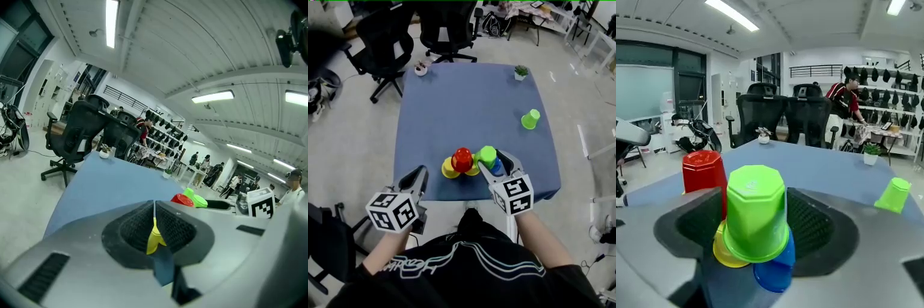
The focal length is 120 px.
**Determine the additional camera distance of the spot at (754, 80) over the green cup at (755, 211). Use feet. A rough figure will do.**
14

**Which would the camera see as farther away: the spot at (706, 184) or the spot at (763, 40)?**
spot at (763, 40)

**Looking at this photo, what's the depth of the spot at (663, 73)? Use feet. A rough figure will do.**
6

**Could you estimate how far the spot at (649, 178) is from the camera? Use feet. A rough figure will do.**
4

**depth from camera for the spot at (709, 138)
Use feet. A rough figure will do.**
6

